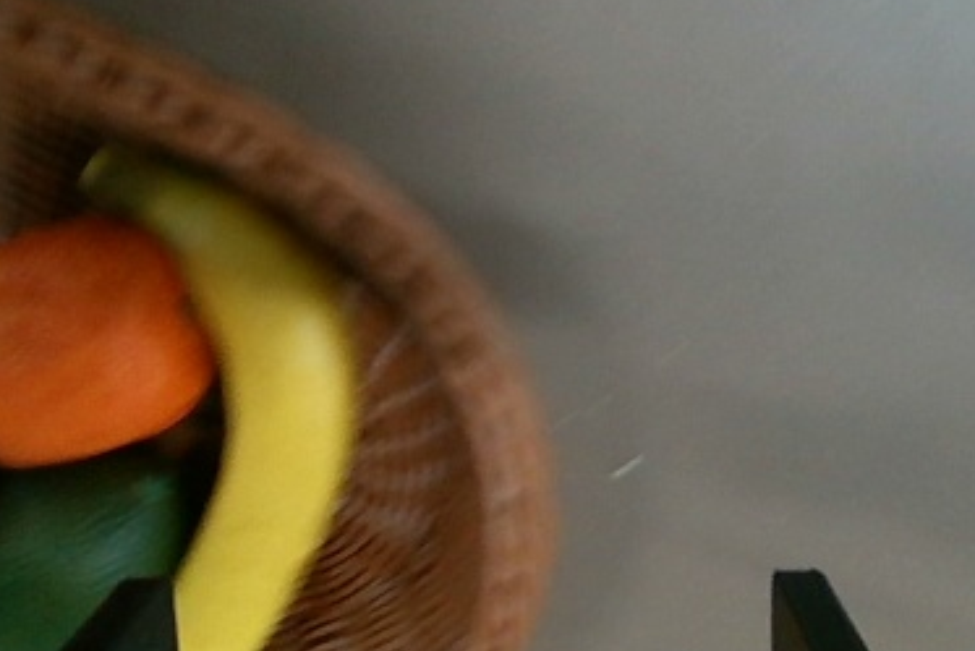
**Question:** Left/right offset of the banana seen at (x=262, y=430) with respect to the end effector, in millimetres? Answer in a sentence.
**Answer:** The left-right offset of the banana seen at (x=262, y=430) with respect to the end effector is 68 millimetres to the left.

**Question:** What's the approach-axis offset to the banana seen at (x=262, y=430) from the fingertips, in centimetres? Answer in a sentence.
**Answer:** The banana seen at (x=262, y=430) lies ahead of the gripper tips, along the gripper axis, by 12.6 centimetres.

